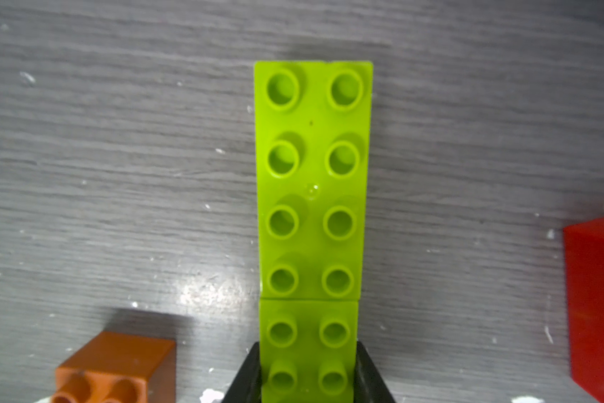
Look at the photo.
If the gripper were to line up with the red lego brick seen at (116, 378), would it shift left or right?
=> Left
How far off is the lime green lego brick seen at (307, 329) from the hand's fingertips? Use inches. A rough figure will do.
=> 1 inch
